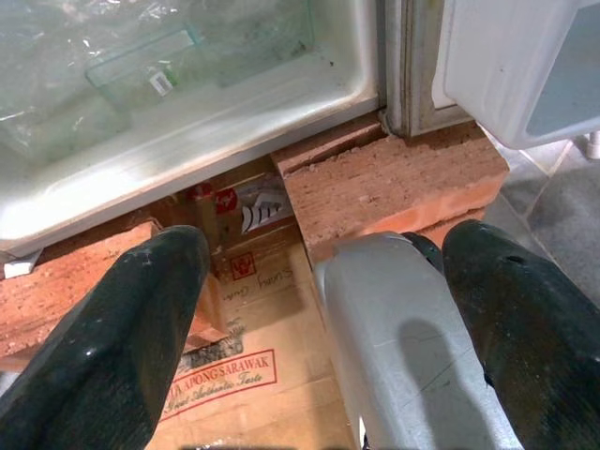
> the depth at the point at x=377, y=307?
About 15.7 cm
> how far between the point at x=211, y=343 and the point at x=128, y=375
About 50.8 cm
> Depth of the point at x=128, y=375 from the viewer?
About 6.0 cm
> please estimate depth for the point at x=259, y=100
About 38.8 cm
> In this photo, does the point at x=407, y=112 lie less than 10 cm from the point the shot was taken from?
Nope
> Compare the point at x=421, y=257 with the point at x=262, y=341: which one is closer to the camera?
The point at x=421, y=257
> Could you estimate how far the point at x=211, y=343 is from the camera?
About 53.8 cm
